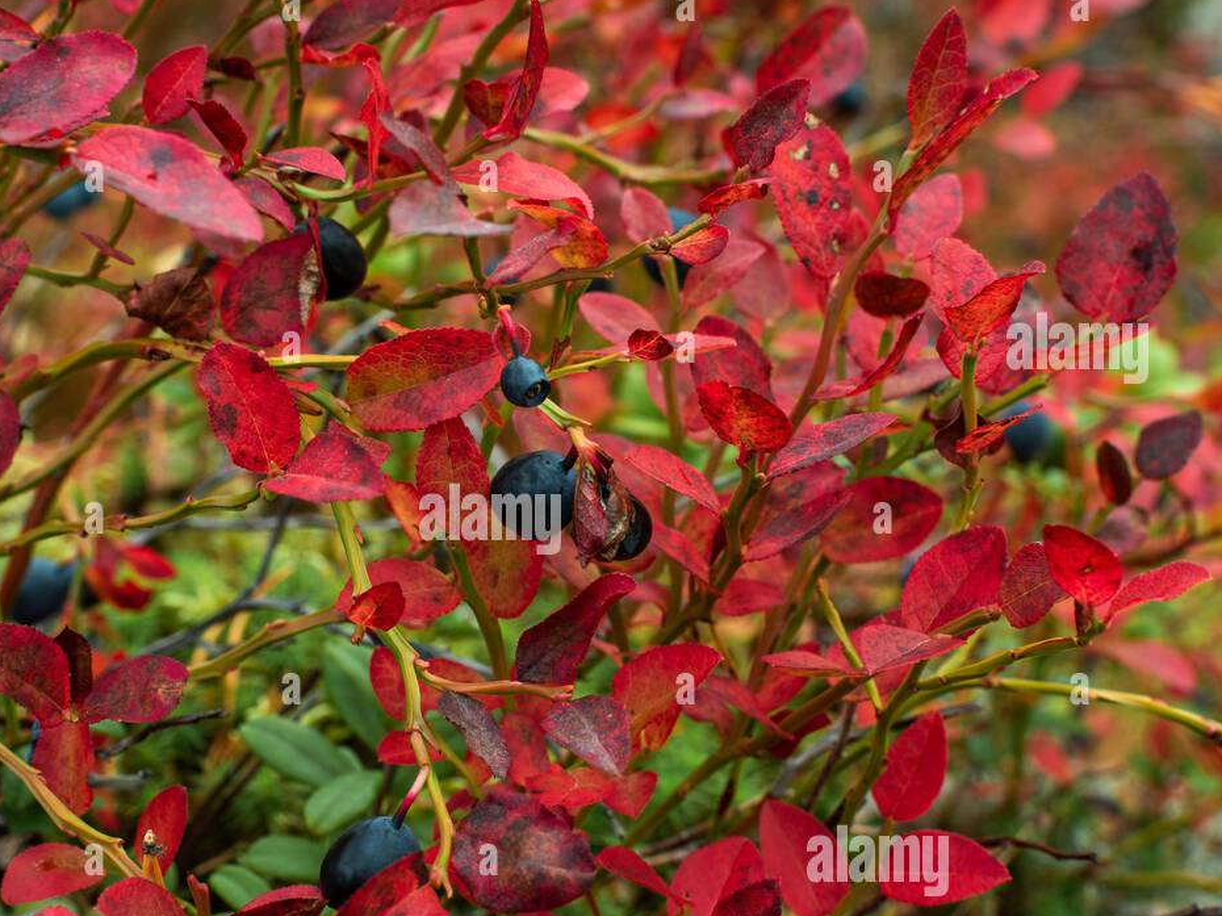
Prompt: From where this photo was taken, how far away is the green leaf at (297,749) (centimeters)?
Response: about 22.4 cm

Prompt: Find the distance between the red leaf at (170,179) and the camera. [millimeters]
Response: about 156 mm

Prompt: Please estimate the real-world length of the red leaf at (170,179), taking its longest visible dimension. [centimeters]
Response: about 1.4 cm

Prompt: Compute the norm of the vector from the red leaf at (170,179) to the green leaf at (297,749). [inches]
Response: about 3.3 in

